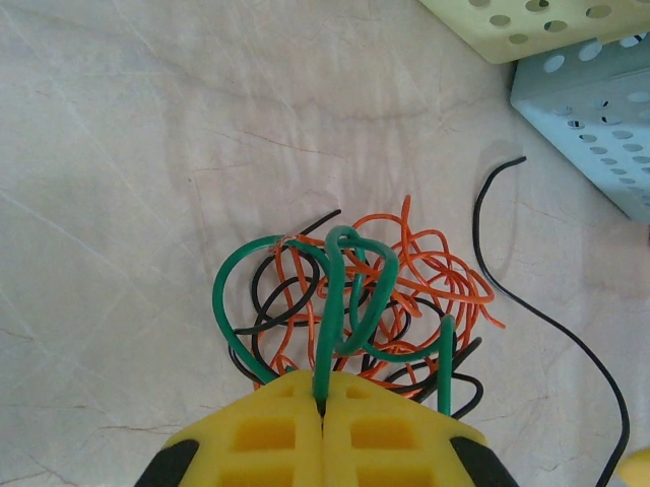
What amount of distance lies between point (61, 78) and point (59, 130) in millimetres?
13

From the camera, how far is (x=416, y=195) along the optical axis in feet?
0.574

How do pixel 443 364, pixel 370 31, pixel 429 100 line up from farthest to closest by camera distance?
pixel 429 100 → pixel 370 31 → pixel 443 364

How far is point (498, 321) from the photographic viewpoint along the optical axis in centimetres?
21.3

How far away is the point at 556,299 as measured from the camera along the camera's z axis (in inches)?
9.78

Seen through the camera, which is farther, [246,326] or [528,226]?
[528,226]

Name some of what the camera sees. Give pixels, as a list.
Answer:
- green wire (335, 304)

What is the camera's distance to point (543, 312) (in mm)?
241

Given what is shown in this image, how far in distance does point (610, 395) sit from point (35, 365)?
14.57 inches

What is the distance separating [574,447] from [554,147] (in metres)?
0.207

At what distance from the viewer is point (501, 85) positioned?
0.669 ft

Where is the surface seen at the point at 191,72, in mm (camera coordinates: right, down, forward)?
(-39, -52, 120)

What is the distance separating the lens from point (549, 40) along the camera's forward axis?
0.166 meters

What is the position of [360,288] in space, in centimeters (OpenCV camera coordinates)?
(1.4, 1.5, 13.7)

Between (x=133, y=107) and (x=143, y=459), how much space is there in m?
0.103

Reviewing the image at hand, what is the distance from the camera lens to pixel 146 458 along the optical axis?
0.389 ft

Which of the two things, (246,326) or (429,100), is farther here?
(429,100)

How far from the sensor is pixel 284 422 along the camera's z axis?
70mm
